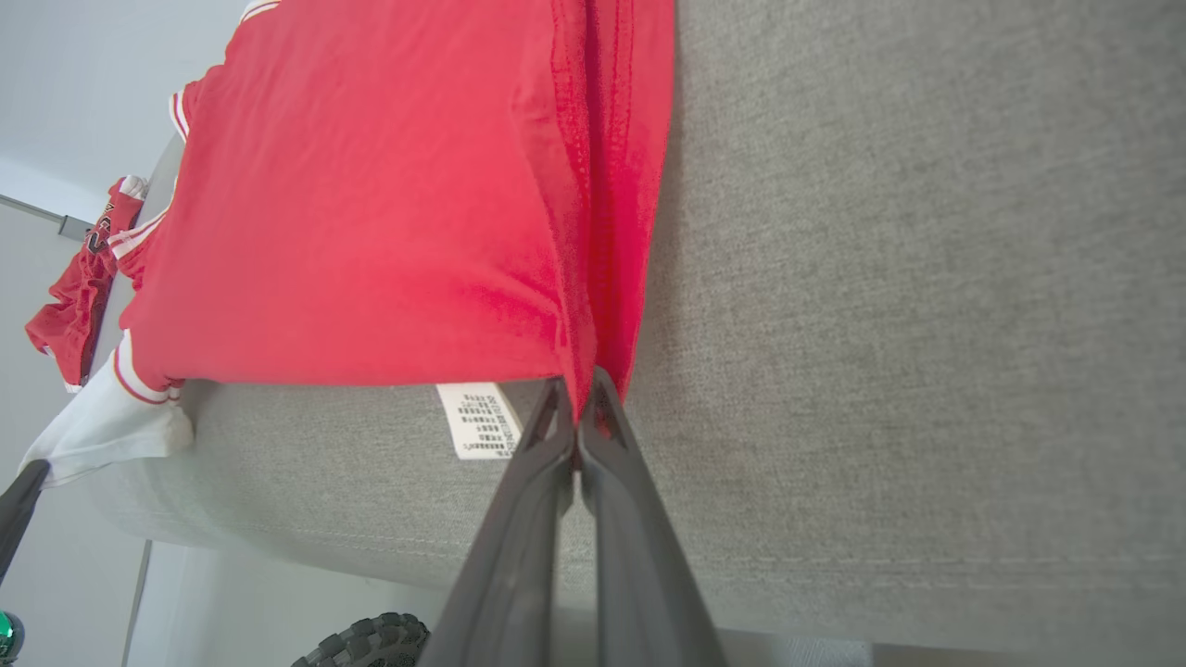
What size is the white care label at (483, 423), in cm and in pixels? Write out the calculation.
Real size ≈ 3.0 cm
Endpoints: (471, 382), (494, 459)
Apparent size = √((494 - 471)² + (459 - 382)²) = 80 px
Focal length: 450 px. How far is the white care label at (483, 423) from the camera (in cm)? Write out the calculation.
Depth = focal length · real size / apparent size = 450 · 3.0 / 80 = 16.9 cm
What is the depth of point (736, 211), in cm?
12.7
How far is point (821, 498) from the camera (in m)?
0.112
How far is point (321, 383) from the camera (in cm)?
20.2
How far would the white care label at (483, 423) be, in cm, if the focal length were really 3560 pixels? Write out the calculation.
Depth = focal length · real size / apparent size = 3560 · 3.0 / 80 = 133.5 cm
